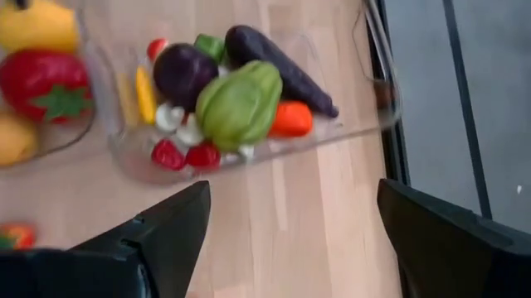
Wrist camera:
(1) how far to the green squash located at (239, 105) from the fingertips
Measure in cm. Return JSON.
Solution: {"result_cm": 14.5}
